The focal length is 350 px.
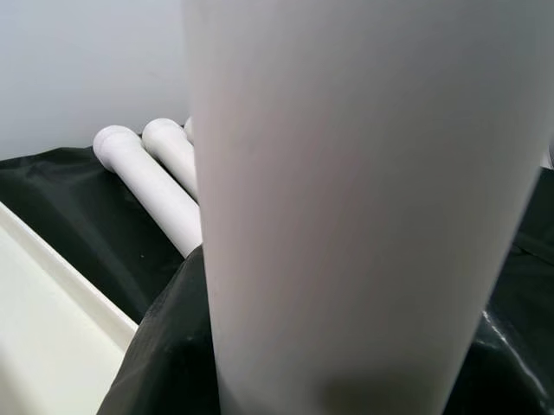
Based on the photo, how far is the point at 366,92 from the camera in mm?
41

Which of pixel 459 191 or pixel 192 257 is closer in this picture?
pixel 459 191

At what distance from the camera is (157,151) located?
0.479 m

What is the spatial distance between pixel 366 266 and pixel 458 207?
1.5 centimetres

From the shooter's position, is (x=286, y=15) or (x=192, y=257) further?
(x=192, y=257)

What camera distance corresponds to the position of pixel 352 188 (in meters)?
0.046

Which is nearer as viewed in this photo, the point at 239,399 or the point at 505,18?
the point at 505,18

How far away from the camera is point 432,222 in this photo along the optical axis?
0.049 m

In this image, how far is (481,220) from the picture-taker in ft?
0.165

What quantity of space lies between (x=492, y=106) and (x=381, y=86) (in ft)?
0.048

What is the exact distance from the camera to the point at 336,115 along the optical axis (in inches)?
1.69

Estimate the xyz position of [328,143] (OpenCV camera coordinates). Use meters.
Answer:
(0.006, -0.007, 0.044)

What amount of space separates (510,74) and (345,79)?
0.065ft

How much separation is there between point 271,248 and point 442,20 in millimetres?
36

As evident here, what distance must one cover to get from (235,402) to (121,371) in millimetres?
20

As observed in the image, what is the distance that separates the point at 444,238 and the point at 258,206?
2.7 centimetres

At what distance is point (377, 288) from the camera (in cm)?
5.3

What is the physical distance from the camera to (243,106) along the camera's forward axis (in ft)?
0.152

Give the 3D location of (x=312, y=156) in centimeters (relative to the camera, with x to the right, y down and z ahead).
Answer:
(0.5, -0.6, 4.5)

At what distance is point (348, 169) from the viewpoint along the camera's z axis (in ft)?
0.149

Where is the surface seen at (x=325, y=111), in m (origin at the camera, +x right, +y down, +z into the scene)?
(0.006, -0.011, 0.043)
